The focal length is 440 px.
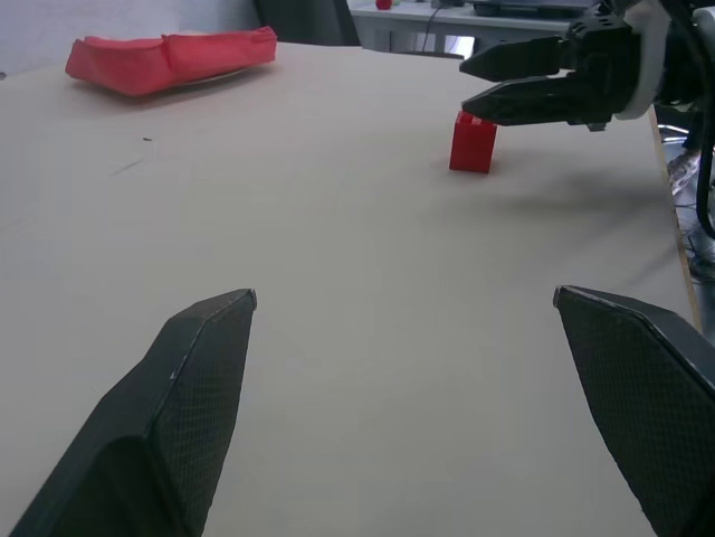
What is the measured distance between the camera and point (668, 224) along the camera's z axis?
288 mm

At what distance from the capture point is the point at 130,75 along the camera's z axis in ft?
1.58

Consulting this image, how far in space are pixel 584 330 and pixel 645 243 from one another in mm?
225

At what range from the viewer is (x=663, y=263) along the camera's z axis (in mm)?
254

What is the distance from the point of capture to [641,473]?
0.07 m

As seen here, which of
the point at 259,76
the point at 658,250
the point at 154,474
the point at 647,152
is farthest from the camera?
the point at 259,76

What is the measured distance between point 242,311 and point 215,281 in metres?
0.15

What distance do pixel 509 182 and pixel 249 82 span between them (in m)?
0.39

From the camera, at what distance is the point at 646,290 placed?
234mm

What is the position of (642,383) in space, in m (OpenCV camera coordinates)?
(0.046, 0.018, 0.070)

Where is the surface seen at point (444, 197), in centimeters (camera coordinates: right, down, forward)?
(6.1, -5.1, 31.2)

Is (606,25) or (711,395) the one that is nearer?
(711,395)

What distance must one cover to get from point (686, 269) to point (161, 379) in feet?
0.94

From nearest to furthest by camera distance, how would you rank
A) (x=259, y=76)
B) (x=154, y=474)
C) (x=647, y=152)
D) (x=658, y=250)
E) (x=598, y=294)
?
(x=154, y=474), (x=598, y=294), (x=658, y=250), (x=647, y=152), (x=259, y=76)

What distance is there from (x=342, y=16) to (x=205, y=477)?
116.0cm

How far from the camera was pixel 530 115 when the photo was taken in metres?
0.29

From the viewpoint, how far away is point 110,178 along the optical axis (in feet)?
1.09

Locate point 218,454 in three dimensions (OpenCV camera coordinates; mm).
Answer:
(-24, 31, 74)

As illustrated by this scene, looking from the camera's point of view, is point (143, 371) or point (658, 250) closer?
point (143, 371)

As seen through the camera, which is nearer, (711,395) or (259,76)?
(711,395)

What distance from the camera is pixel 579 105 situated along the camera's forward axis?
0.928 feet

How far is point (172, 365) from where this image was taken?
0.209 ft

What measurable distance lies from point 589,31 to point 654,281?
0.16 meters
